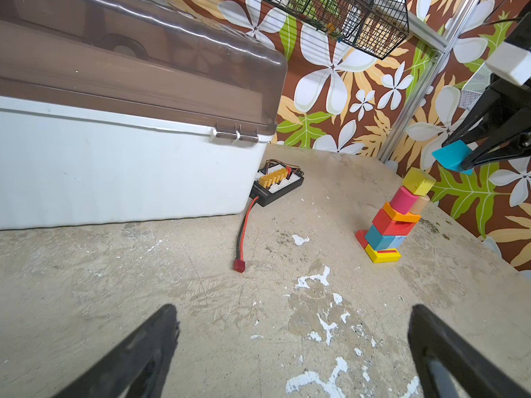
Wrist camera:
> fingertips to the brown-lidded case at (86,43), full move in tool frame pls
Left 15.5 cm, up 9.8 cm, forward 14.6 cm
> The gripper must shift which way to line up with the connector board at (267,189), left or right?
Left
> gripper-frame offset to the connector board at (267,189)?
Left 4.1 cm, down 10.8 cm, forward 31.7 cm
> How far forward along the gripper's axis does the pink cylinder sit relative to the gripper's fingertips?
Around 24.4 cm
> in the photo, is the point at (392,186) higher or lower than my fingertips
Higher
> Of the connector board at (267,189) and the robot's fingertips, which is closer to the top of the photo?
The connector board at (267,189)
